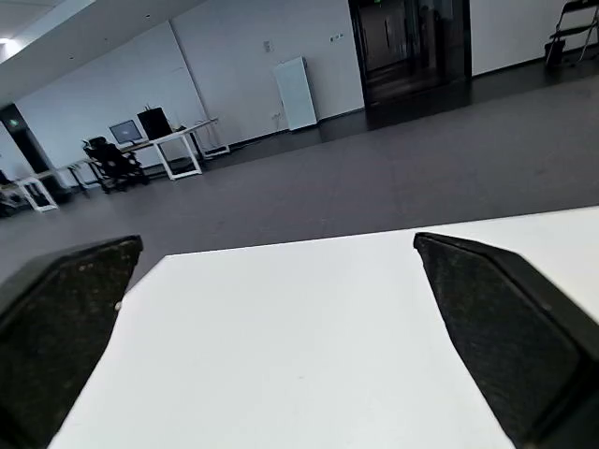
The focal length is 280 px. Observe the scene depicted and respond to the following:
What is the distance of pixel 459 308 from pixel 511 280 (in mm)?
20

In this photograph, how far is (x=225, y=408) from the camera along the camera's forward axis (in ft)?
0.817

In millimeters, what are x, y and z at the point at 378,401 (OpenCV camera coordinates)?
(68, 134, 225)

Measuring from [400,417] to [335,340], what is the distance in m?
0.087

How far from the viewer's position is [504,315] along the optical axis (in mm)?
62

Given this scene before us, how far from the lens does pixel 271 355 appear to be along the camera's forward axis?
28.6cm

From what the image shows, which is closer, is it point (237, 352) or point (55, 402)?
point (55, 402)

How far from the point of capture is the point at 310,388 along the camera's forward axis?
247mm

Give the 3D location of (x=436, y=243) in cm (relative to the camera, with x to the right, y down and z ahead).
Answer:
(4.4, 0.3, 8.6)

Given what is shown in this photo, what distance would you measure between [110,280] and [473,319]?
0.098 meters

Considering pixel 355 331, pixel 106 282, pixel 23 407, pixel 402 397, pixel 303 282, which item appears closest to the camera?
pixel 23 407

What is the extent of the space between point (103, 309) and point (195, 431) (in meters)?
0.217

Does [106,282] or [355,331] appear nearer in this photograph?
[106,282]

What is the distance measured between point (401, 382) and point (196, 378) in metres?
0.194

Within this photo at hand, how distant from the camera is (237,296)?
0.383m

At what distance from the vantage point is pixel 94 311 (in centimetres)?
7.4

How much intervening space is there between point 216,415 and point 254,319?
0.109 metres

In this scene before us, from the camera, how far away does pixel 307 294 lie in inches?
13.93

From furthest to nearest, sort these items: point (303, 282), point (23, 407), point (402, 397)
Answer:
point (303, 282)
point (402, 397)
point (23, 407)

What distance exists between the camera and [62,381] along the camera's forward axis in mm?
63

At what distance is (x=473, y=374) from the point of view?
7.3cm

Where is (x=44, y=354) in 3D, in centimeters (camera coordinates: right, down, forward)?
(-5.1, 2.5, 5.8)

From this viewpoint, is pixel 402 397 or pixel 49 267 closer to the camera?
pixel 49 267
